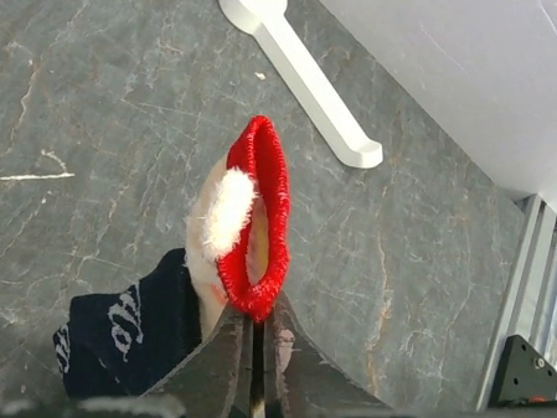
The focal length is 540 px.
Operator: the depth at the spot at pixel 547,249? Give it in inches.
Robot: about 24.6 inches
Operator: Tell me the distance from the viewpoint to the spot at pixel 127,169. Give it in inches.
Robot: about 14.8 inches
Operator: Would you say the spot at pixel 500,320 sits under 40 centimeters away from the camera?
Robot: no
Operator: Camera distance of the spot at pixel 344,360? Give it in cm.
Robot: about 41.0 centimeters
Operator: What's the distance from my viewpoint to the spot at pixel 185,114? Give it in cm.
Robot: about 42.2 centimeters
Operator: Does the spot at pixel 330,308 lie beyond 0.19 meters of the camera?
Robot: yes
